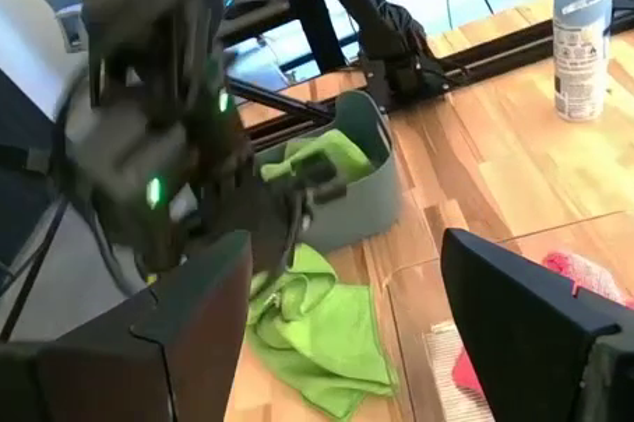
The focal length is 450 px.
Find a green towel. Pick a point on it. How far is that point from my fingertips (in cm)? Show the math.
Where the fingertips would meet: pixel (354, 247), depth ~ 10.9 cm
Green towel: pixel (312, 336), depth ~ 48.7 cm
Forward = object depth - fingertip depth = 48.7 - 10.9 = 37.8 cm
Right of the fingertips ~ -0.9 cm
Down from the fingertips ~ 16.0 cm
Straight-line distance = sqrt(forward**2 + right**2 + down**2) = sqrt(37.8**2 + (-0.9)**2 + 16.0**2) = 41.1 cm
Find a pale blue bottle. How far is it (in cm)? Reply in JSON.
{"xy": [583, 2], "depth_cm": 49.6}
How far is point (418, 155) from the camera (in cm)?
67.4
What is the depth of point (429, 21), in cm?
262.4
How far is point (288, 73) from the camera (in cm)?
272.2
